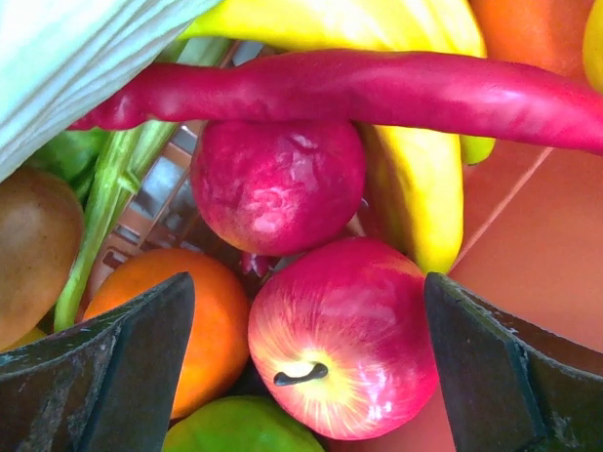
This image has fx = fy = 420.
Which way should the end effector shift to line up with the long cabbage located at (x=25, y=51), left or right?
Left.
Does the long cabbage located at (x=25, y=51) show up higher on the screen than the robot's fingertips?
Yes.
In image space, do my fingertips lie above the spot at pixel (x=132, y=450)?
Yes.
